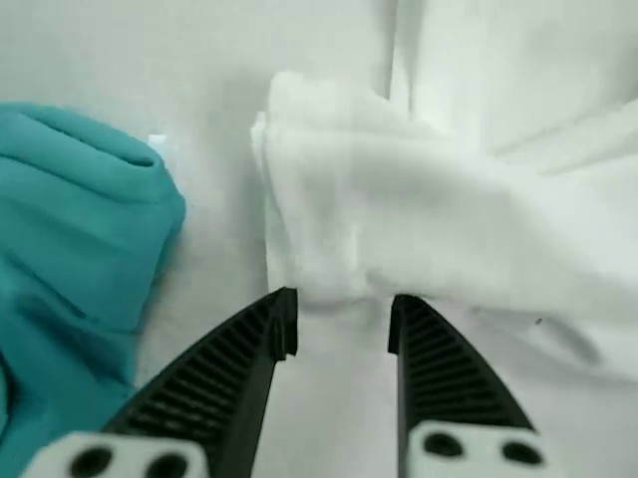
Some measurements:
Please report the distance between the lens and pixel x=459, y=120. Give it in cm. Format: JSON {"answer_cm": 13.1}
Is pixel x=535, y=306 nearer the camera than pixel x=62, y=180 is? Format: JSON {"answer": false}
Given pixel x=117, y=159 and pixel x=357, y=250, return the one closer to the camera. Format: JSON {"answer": "pixel x=117, y=159"}
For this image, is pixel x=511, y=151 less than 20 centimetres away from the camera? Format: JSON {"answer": true}
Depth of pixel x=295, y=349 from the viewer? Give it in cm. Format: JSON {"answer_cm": 12.9}
